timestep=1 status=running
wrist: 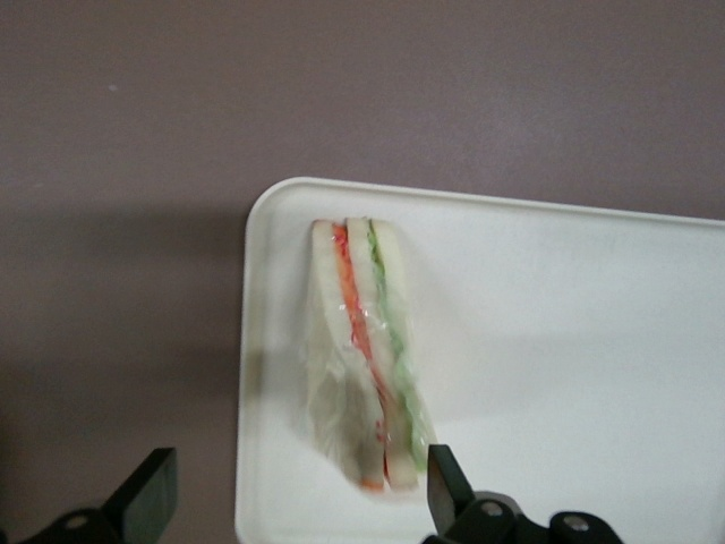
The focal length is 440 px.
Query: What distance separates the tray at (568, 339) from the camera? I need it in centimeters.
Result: 29.8 cm.
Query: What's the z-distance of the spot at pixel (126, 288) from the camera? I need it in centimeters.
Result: 27.7 cm.
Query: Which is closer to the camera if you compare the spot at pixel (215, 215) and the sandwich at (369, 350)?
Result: The sandwich at (369, 350).
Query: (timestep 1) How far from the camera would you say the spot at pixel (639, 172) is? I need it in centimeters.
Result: 28.0 cm.
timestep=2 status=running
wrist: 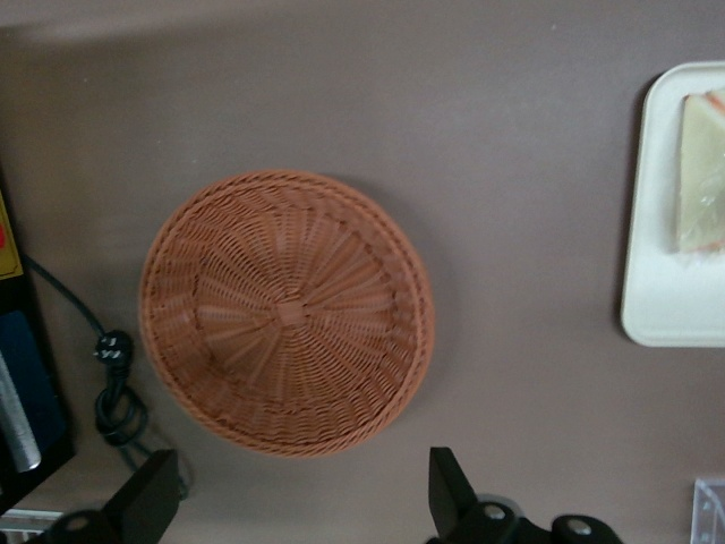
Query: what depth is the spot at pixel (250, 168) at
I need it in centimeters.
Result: 45.3 cm.
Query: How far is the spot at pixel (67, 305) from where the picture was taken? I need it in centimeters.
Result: 50.7 cm.
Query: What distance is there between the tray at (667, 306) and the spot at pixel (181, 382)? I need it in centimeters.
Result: 50.7 cm.
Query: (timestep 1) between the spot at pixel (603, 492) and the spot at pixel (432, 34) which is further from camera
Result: The spot at pixel (603, 492).
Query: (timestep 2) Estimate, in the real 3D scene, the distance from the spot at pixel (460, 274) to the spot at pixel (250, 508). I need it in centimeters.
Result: 38.8 cm.
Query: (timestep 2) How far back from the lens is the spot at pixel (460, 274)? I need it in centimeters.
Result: 45.9 cm.
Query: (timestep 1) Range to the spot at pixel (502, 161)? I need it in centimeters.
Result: 27.3 cm.
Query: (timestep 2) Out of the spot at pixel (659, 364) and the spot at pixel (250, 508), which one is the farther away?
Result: The spot at pixel (250, 508).
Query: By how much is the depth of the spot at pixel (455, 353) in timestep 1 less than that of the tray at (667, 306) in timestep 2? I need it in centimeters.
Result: 15.0 cm.
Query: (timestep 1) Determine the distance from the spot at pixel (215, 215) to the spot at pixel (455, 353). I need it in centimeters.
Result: 17.9 cm.
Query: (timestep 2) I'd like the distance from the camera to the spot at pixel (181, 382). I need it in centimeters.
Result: 45.7 cm.
